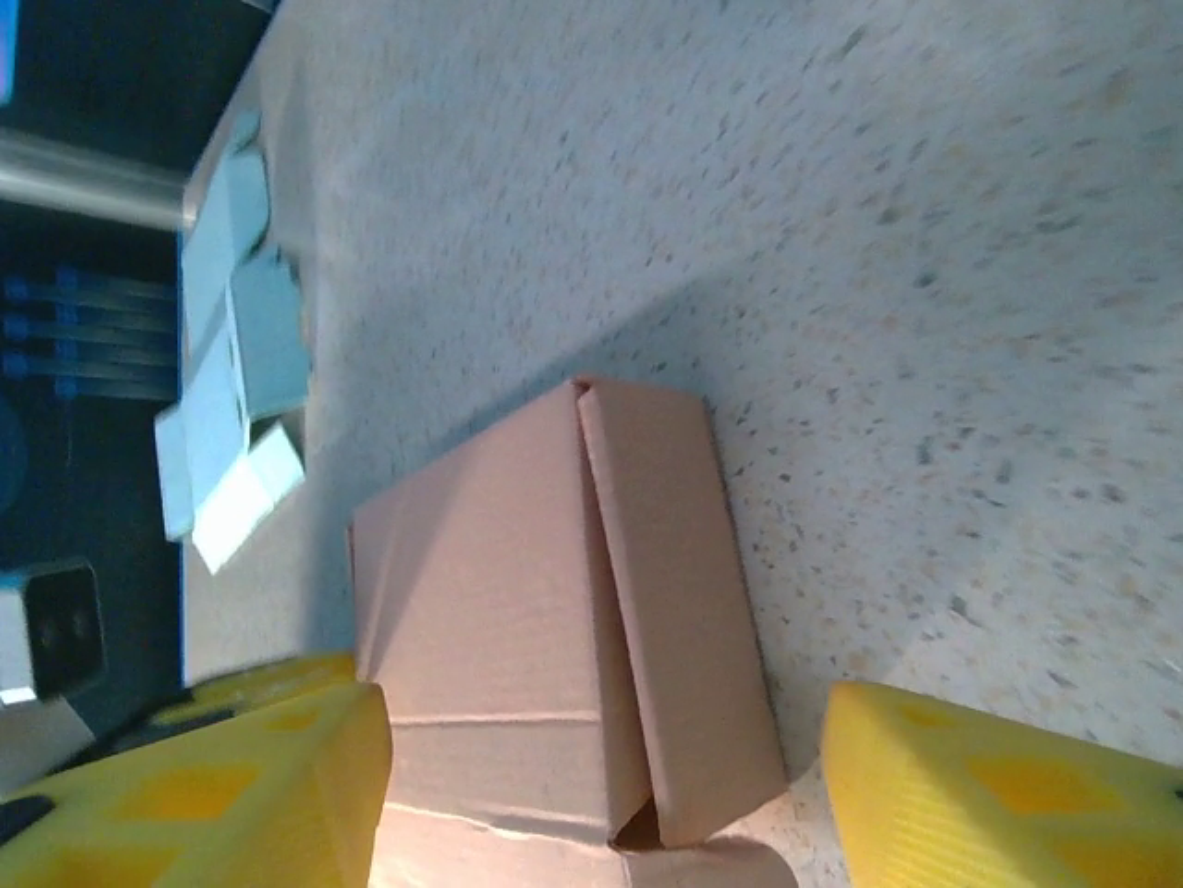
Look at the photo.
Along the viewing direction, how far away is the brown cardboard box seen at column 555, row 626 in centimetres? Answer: It's about 16.7 centimeters away.
